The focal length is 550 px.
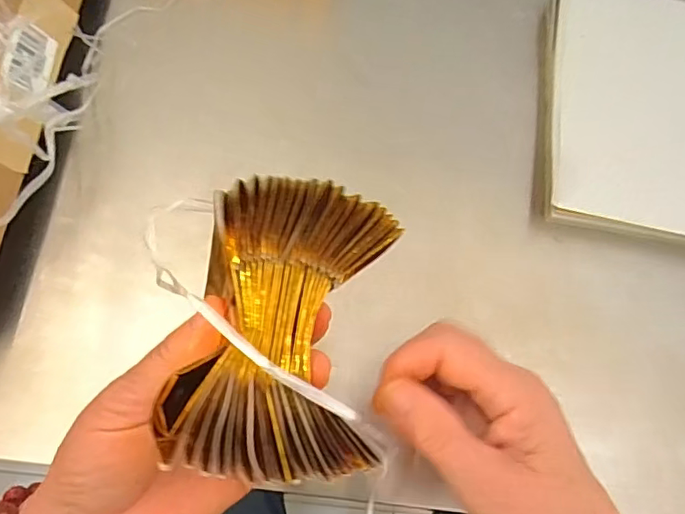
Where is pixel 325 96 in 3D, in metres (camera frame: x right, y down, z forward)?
(-0.013, -0.121, 0.412)

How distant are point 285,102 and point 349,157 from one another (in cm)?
6.7

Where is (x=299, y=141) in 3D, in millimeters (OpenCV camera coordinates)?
(-31, -84, 395)

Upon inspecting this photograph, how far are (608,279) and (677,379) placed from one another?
74 mm

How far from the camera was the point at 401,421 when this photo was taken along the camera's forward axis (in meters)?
0.231

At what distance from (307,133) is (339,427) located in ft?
0.807

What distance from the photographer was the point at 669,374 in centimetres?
34.6

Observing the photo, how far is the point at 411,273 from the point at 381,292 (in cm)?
2.4

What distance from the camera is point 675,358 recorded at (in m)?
0.350

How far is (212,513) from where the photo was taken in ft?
0.815

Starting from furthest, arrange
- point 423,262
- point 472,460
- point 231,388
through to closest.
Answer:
1. point 423,262
2. point 472,460
3. point 231,388

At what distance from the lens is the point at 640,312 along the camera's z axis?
0.358m

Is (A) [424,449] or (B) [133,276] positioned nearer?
(A) [424,449]

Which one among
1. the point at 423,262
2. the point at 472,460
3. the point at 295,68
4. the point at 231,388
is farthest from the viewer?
the point at 295,68

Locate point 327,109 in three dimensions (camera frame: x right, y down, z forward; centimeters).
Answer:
(-1.1, -11.0, 40.7)

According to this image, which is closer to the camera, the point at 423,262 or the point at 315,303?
the point at 315,303

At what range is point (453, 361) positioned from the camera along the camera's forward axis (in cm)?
24.0

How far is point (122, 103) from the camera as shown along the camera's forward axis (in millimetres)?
405

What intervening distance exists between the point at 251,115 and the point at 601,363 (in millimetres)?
293

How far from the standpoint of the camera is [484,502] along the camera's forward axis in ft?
0.721

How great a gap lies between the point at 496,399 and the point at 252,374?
0.106 metres

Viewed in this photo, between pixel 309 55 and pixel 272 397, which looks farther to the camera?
pixel 309 55

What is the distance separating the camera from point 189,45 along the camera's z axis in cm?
41.3
